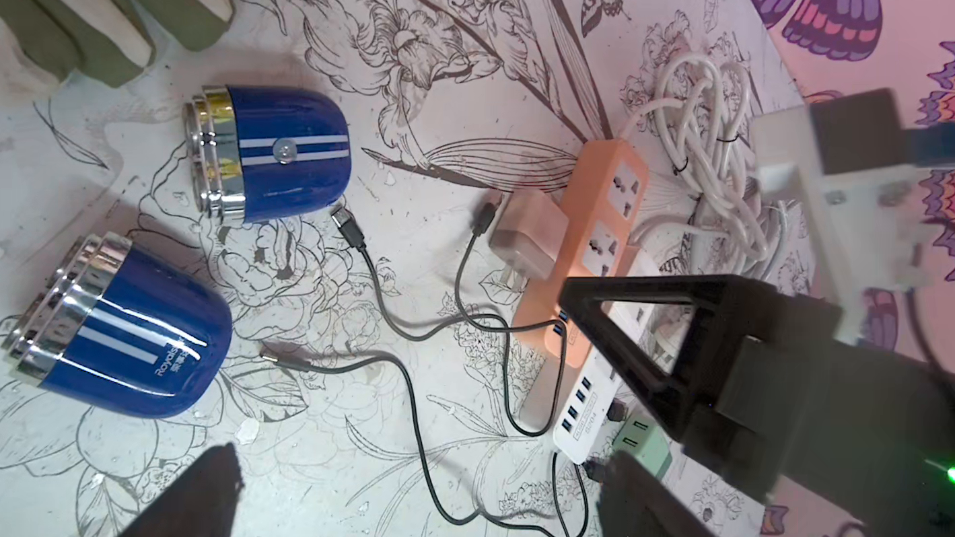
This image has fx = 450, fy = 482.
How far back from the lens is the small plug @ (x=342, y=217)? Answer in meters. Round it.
Estimated at 0.25 m.
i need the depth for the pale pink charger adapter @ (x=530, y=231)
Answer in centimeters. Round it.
Maybe 29 cm.
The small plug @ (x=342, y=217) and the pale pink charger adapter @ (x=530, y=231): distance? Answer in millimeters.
Close to 123 mm.
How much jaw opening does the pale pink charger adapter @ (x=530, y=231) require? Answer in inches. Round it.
Approximately 2 in.
